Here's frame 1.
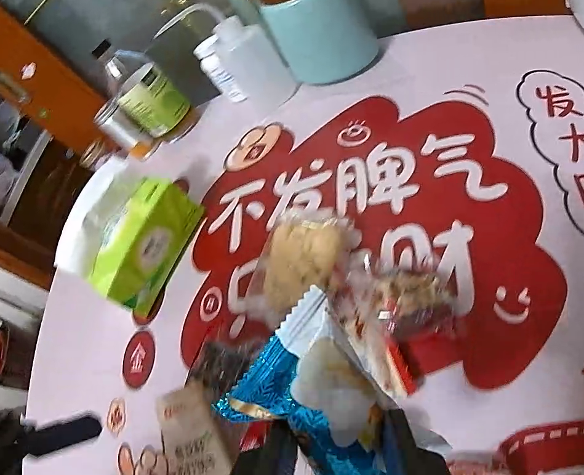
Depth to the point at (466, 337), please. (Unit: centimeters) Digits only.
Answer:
22.1
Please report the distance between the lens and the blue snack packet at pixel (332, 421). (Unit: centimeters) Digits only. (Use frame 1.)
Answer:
10.4
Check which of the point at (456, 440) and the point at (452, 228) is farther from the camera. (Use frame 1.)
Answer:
point at (452, 228)
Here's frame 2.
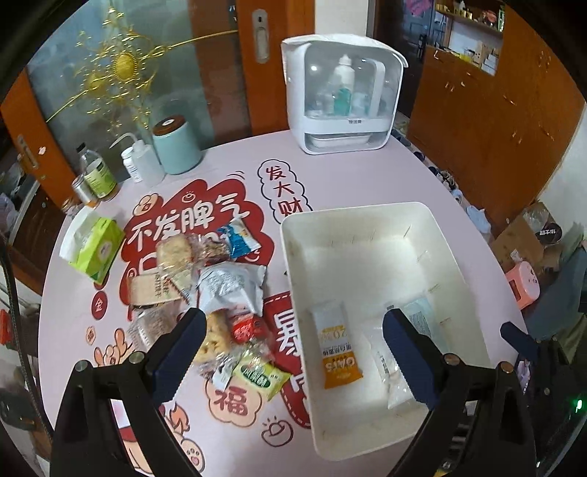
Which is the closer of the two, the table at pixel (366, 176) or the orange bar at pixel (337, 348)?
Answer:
orange bar
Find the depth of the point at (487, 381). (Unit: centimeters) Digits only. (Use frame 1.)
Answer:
20.0
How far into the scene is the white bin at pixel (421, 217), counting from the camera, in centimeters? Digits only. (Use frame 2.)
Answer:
33.9
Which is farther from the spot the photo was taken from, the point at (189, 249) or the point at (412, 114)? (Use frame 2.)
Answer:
point at (412, 114)
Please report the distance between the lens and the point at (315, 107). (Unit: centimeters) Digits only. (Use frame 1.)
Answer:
42.7
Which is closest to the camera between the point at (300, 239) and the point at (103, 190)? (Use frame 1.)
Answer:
point at (300, 239)
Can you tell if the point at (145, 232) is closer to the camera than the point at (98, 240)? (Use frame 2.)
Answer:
No.
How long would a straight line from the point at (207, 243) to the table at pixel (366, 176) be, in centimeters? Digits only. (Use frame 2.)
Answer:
37.8
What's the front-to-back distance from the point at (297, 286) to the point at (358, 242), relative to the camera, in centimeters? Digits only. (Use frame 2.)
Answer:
5.9
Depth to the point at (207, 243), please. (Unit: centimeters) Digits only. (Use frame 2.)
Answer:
36.1
